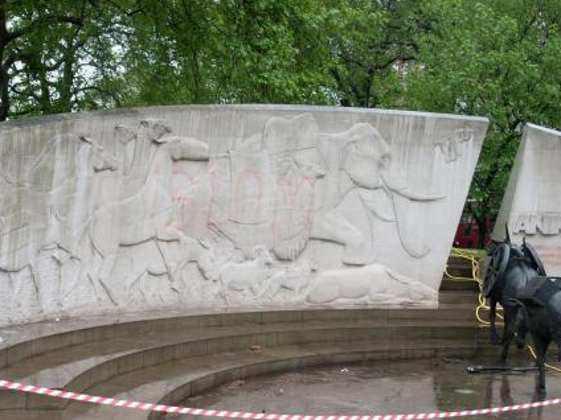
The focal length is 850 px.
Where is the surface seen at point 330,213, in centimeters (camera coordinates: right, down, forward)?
(86, 6, 1492)

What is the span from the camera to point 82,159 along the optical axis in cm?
1198

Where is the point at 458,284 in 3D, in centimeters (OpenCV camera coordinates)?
(356, 151, 1719)

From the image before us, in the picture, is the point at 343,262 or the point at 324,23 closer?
the point at 343,262

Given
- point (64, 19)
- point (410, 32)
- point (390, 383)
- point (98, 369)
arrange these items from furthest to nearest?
point (410, 32)
point (64, 19)
point (390, 383)
point (98, 369)

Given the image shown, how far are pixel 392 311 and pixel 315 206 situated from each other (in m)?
2.42

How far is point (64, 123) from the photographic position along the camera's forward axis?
11636mm

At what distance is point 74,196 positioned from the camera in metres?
12.0

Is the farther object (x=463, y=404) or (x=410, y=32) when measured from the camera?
(x=410, y=32)

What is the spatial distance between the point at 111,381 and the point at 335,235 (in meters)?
5.86

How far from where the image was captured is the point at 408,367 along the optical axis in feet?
43.2

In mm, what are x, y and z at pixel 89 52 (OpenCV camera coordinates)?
(-5246, -4325, 23255)

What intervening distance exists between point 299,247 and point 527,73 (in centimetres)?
1223

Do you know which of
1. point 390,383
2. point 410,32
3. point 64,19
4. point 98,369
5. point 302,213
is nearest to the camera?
point 98,369

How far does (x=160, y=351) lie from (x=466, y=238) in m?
25.2

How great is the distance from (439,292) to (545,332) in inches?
220

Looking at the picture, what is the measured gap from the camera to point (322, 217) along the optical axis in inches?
585

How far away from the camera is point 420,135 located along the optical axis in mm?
15556

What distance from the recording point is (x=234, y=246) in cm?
1422

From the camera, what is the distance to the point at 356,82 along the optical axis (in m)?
30.8

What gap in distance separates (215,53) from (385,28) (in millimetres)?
15473

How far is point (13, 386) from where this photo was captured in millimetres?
7711

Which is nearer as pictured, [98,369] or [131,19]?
[98,369]
